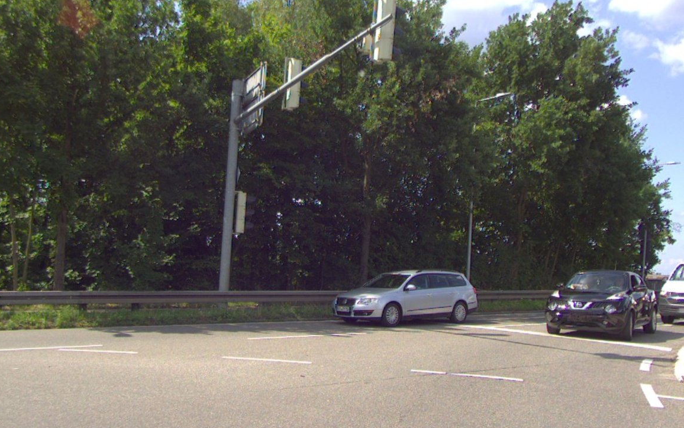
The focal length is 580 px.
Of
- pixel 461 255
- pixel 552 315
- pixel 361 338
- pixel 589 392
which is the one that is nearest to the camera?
pixel 589 392

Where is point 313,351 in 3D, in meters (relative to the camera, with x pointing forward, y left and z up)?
(9.56, 0.48, -2.19)

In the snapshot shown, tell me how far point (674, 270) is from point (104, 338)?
18287 millimetres

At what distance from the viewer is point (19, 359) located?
767cm

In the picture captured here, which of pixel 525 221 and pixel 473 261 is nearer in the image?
pixel 473 261

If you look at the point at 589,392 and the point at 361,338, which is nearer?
the point at 589,392

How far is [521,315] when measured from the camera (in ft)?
62.6

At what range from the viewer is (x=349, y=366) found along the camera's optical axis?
325 inches

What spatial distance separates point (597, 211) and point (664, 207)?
33.7 ft

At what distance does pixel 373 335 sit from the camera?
473 inches

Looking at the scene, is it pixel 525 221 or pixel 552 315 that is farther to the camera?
pixel 525 221

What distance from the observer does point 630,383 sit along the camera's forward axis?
8043 millimetres

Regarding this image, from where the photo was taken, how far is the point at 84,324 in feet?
41.5

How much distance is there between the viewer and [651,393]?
7.35m

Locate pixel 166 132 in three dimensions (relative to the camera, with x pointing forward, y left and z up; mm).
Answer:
(18711, 5730, 2575)

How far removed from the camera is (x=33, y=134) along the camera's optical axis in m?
14.0

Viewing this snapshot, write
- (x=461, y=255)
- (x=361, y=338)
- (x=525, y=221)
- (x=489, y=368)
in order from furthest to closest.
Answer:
1. (x=525, y=221)
2. (x=461, y=255)
3. (x=361, y=338)
4. (x=489, y=368)

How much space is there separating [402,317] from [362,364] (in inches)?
293

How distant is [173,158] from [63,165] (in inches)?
132

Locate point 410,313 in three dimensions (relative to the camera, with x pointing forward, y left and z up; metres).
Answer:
(16.03, -1.83, -2.60)

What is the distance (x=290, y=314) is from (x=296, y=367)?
8.60 metres

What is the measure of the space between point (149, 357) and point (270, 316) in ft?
25.3

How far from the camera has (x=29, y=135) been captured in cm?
1396
